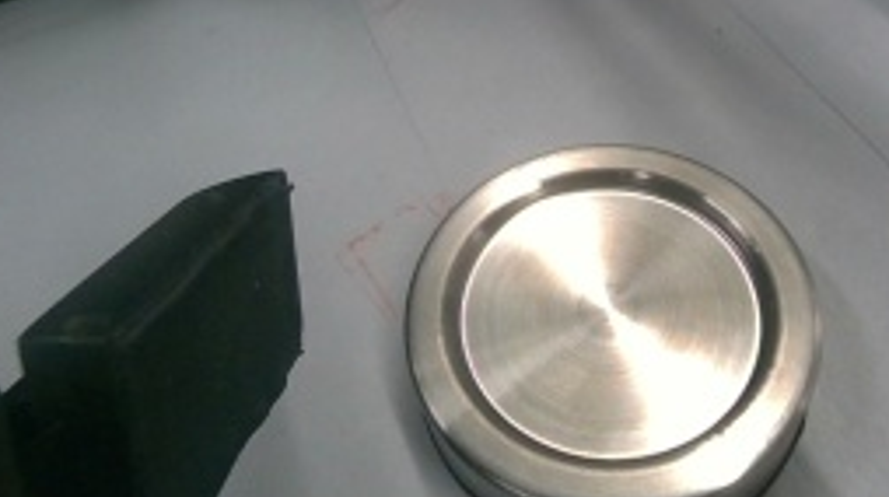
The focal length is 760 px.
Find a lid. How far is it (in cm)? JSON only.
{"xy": [614, 316], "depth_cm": 13.2}
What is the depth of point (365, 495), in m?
0.133
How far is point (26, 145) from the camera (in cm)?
19.1
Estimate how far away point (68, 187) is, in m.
0.182
